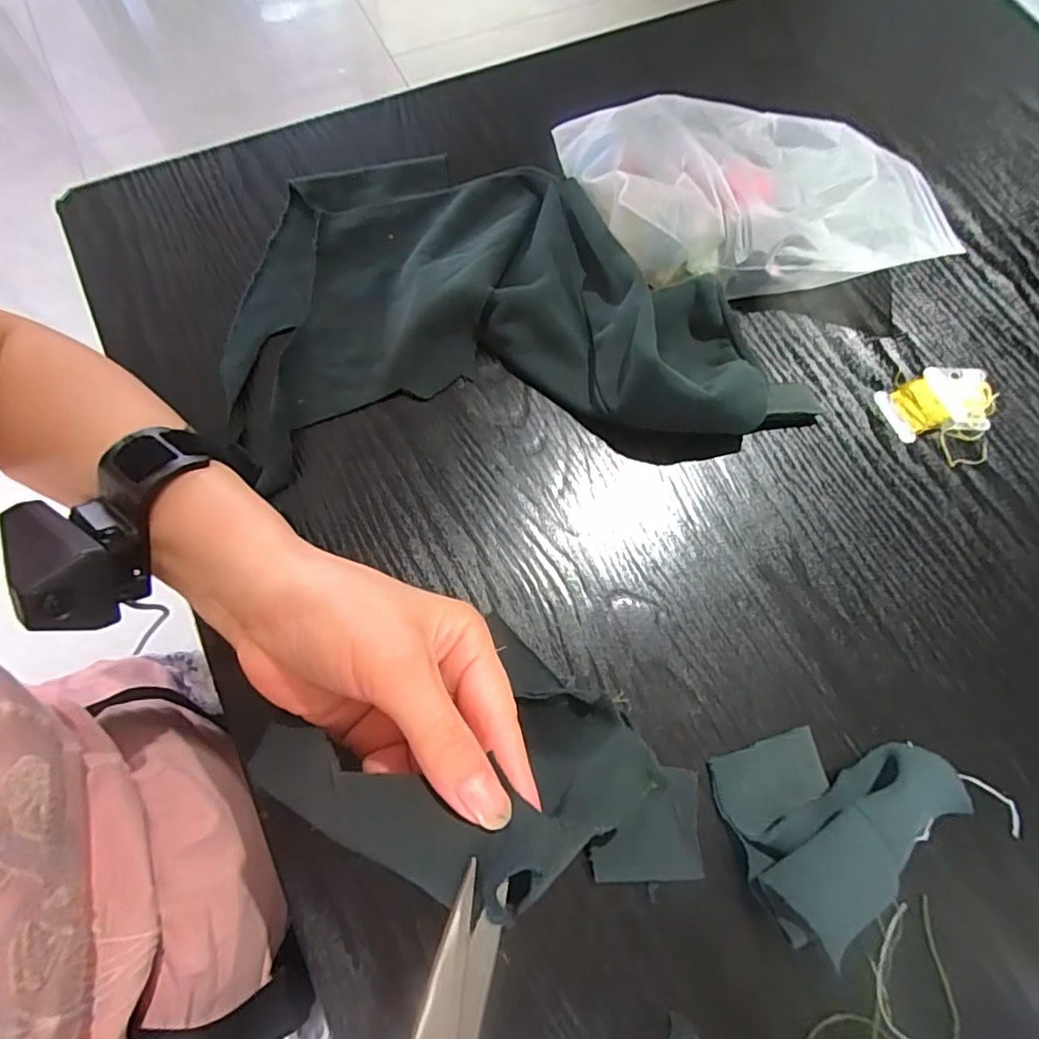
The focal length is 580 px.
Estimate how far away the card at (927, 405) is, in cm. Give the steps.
Edges: (880, 411), (994, 393)
True size ≈ 7.2 cm
Apparent size = √((994 − 880)² + (411 − 393)²) = 115 px
Distance from the camera = focal length × true size / apparent size = 580 × 7.2 / 115 = 36.3 cm
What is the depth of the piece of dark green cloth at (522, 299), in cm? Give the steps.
Edges: (233, 437), (811, 391)
True size ≈ 35.8 cm
Apparent size = √((811 − 233)² + (437 − 391)²) = 580 px
Distance from the camera = focal length × true size / apparent size = 580 × 35.8 / 580 = 35.8 cm
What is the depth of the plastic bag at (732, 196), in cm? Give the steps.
Edges: (562, 170), (958, 238)
True size ≈ 26.7 cm
Apparent size = √((958 − 562)² + (238 − 170)²) = 402 px
Distance from the camera = focal length × true size / apparent size = 580 × 26.7 / 402 = 38.5 cm
